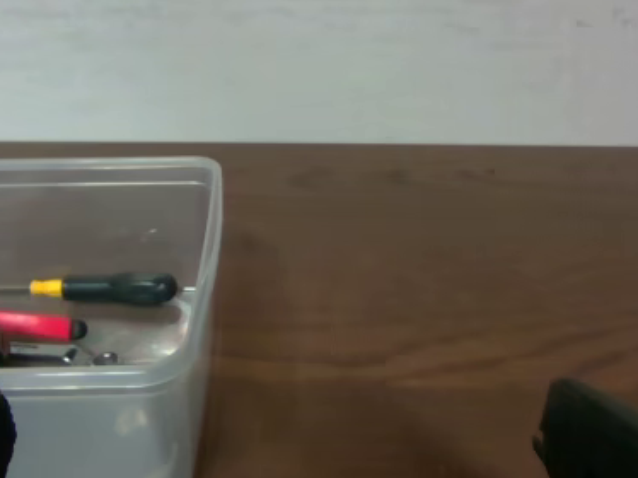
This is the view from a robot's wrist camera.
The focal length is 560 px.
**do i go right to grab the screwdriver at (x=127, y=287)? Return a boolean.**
false

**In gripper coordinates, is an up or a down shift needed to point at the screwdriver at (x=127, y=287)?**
down

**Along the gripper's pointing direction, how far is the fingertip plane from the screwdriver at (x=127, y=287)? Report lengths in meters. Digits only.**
0.25

